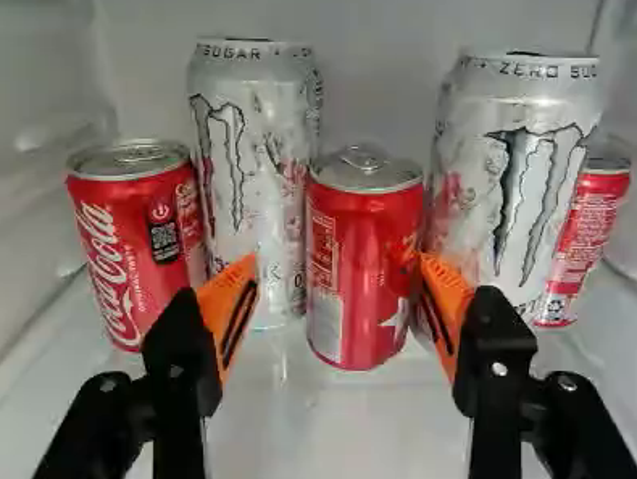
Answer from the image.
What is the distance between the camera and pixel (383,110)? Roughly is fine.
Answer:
Around 29cm
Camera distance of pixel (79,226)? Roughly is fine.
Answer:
Around 18cm
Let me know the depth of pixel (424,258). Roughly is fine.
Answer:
Around 18cm
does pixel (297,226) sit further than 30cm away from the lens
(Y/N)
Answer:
N
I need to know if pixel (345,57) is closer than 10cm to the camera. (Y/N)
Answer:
N
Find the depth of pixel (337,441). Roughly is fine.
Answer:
Around 32cm
